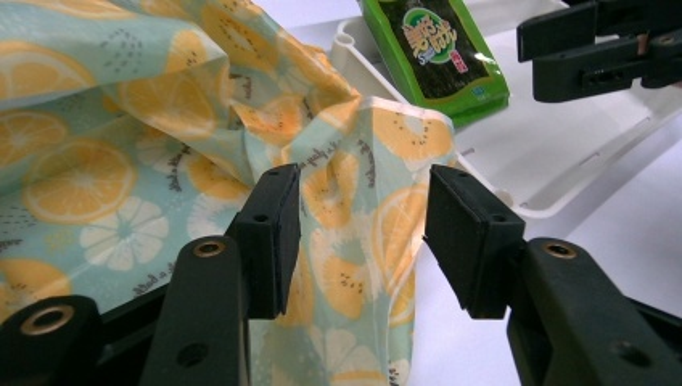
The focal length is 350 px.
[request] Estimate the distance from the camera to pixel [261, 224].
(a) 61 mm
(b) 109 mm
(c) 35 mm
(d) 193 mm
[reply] a
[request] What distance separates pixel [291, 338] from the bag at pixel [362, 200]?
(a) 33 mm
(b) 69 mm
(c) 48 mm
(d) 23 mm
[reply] b
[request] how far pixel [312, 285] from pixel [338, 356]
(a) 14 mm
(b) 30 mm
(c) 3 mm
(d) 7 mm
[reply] b
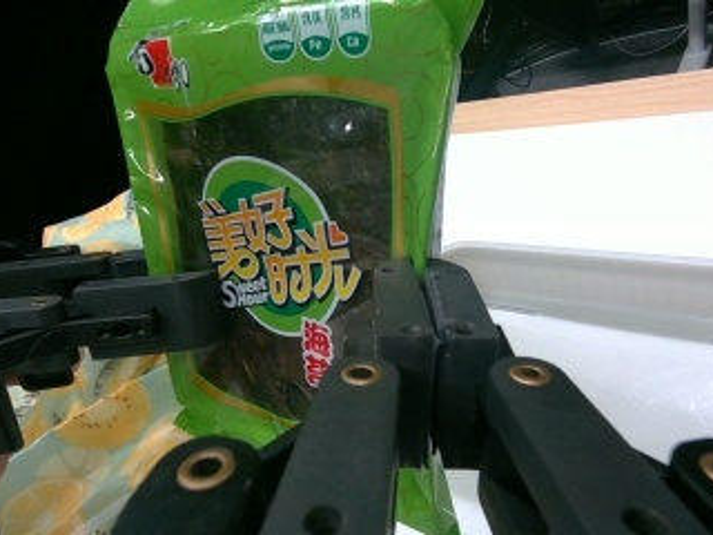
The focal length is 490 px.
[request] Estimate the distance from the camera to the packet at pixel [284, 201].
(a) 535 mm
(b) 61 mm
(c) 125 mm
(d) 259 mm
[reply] c
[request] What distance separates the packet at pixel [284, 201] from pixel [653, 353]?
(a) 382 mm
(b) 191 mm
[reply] b
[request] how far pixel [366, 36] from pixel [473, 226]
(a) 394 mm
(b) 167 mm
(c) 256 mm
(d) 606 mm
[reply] c
